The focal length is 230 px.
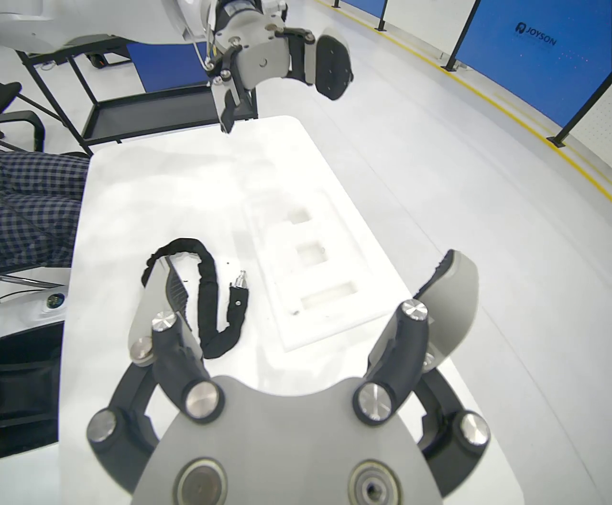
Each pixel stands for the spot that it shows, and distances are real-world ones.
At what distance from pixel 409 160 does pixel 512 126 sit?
129.0 cm

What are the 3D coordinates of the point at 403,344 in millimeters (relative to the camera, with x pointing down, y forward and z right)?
(33, 70, 34)

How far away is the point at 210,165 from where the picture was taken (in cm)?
58.1

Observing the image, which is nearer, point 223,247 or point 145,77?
point 223,247

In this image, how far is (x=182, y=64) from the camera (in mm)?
1703

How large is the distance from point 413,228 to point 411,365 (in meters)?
1.351

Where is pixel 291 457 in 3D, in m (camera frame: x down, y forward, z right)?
(0.049, 0.048, -0.001)

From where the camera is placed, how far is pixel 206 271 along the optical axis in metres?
0.415

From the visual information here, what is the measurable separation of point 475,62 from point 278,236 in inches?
123.03

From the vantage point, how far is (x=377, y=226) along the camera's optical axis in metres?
1.256

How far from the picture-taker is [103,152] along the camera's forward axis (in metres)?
0.601

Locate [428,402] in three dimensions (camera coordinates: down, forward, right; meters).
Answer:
(0.058, 0.078, 0.049)

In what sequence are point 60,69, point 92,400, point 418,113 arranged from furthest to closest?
1. point 60,69
2. point 418,113
3. point 92,400

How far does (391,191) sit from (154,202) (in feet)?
4.282

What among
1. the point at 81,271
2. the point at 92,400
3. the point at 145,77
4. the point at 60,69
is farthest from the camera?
the point at 60,69

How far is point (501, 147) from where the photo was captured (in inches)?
67.06

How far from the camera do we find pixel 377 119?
1834 mm

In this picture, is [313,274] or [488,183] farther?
[488,183]

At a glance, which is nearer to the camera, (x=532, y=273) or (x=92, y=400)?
(x=92, y=400)

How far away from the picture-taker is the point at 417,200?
1373 millimetres

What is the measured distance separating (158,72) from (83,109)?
714 mm

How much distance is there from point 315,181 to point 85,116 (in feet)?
7.264

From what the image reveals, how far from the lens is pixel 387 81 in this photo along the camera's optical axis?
7.203 ft
